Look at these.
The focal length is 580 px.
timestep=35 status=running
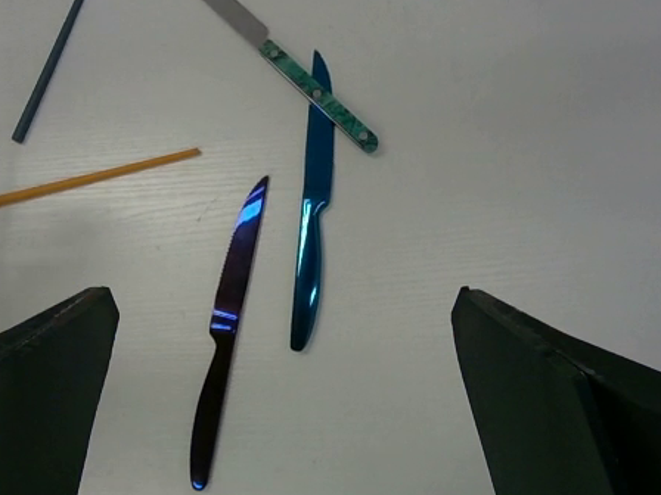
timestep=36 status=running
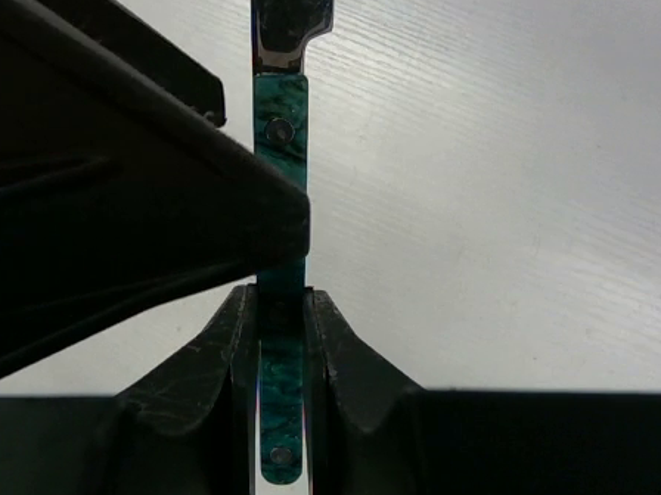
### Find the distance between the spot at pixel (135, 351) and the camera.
Close to 0.342 m.

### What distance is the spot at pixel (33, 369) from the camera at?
Somewhere near 0.357 m.

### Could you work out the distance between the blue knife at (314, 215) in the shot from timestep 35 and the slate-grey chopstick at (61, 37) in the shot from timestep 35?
Around 0.247 m, point to point.

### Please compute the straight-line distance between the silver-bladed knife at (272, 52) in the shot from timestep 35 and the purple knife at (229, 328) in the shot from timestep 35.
They're about 0.198 m apart.

